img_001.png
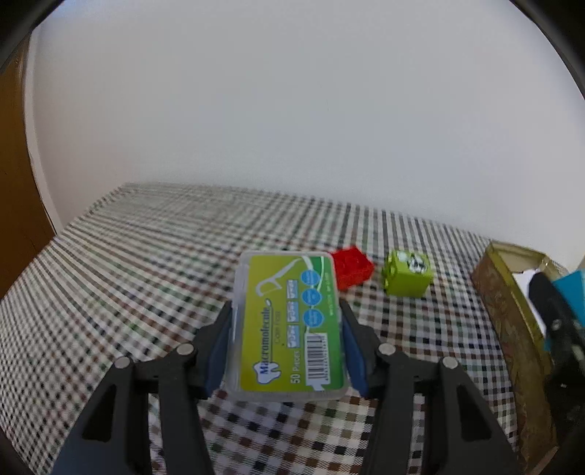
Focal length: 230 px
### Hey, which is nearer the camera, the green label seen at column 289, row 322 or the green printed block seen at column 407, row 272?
the green label

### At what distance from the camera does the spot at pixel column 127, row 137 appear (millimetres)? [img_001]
382 mm

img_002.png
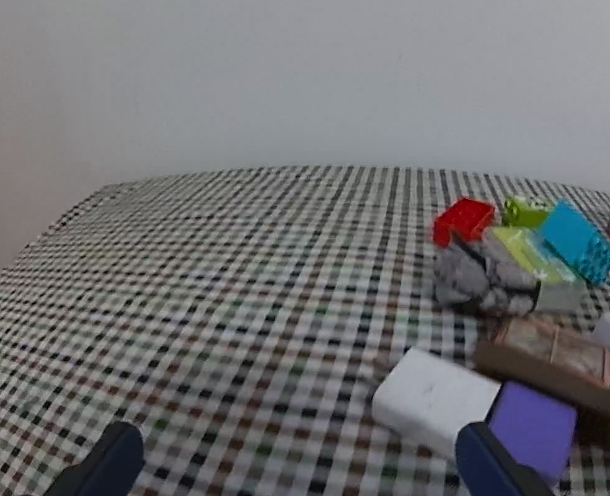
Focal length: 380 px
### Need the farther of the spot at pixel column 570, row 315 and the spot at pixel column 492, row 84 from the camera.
the spot at pixel column 492, row 84

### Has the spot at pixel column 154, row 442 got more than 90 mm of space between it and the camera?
yes

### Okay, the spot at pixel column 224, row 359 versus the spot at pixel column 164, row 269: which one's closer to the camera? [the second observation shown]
the spot at pixel column 224, row 359

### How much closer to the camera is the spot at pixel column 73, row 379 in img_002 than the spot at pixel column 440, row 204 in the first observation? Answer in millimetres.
148 mm

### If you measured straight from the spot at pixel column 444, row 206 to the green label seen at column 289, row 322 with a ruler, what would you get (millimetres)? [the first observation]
391 mm

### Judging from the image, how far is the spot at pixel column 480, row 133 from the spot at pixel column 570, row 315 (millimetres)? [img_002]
286 mm

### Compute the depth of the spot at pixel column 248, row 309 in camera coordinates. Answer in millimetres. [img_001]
101 mm

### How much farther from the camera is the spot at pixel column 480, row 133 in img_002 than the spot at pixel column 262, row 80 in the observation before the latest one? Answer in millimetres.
129 mm

